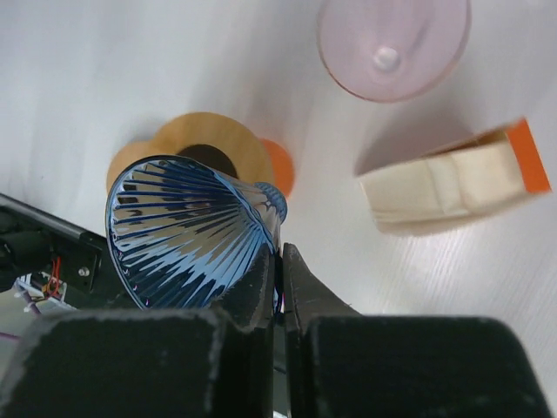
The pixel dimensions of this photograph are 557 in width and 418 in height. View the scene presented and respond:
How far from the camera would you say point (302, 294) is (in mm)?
87

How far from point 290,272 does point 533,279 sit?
36.1 cm

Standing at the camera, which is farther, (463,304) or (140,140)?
(140,140)

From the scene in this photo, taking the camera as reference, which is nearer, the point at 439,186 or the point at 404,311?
the point at 439,186

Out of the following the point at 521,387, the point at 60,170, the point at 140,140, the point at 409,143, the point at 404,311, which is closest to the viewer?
the point at 521,387

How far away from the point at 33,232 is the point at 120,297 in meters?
0.16

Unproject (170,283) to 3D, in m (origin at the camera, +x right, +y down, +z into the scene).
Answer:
(-0.059, 0.038, 0.177)

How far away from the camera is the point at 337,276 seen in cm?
40.5

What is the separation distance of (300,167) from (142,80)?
0.24 meters

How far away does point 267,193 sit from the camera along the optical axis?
0.19m

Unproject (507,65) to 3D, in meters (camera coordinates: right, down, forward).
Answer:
(0.221, -0.143, 0.330)

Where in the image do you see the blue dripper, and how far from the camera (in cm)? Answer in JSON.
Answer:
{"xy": [187, 232], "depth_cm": 18.7}

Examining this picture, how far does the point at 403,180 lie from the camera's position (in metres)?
0.29

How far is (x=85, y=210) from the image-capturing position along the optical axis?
19.19 inches

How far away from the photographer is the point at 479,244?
359 mm

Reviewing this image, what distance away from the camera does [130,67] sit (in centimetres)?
43.6

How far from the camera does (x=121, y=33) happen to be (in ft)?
1.42

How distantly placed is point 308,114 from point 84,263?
383 millimetres
